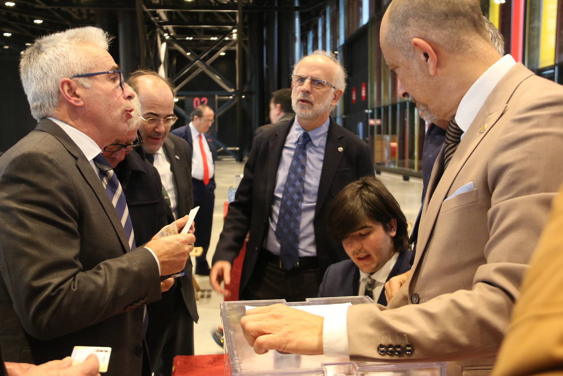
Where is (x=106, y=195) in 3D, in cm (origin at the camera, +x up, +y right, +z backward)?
(-2, -58, -161)

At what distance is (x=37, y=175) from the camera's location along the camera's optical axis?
4.59 ft

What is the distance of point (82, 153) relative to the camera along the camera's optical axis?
5.27 feet

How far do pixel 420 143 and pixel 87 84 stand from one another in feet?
34.9

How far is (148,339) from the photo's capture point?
246 centimetres

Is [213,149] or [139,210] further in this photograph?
[213,149]

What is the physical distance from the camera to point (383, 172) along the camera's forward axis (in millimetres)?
14703

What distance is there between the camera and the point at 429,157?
7.22ft

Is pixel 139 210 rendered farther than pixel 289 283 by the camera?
No

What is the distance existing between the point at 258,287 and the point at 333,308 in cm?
161

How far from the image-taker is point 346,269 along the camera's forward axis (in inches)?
91.0

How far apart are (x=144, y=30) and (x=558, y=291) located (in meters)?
12.6

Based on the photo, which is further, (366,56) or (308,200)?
(366,56)

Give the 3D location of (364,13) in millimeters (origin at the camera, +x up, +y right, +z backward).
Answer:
(5221, 2497, -14422)

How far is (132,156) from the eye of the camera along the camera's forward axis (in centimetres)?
226

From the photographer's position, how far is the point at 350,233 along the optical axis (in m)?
2.22

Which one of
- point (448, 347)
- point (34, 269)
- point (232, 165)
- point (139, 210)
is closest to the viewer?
point (448, 347)

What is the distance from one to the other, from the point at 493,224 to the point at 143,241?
1.66 meters

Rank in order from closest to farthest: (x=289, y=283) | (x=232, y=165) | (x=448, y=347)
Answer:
(x=448, y=347) → (x=289, y=283) → (x=232, y=165)

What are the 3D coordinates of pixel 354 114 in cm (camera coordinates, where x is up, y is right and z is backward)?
(251, 250, -1645)

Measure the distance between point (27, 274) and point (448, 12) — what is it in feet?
4.35

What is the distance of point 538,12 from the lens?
6.74 meters

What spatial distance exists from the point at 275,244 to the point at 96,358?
1.58m
